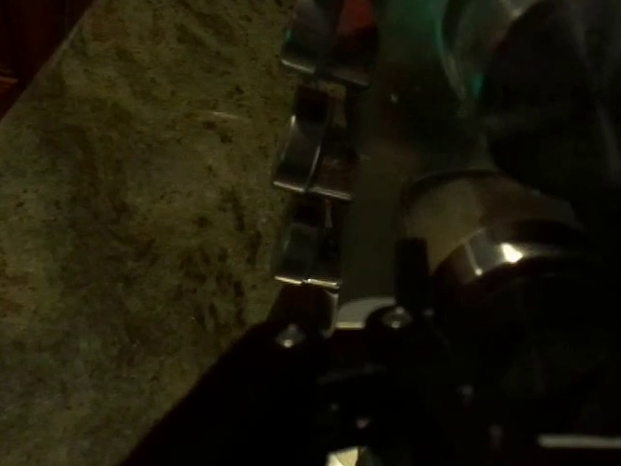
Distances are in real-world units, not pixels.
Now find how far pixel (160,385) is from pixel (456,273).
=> Looks like 9.1 inches.
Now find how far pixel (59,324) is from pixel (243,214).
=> Looks like 4.7 inches.
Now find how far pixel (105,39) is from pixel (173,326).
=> Looks like 10.8 inches.
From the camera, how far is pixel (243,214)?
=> 17.0 inches from the camera.
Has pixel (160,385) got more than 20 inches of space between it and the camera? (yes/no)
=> No.
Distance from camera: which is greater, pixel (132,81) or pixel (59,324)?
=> I'd go with pixel (132,81).
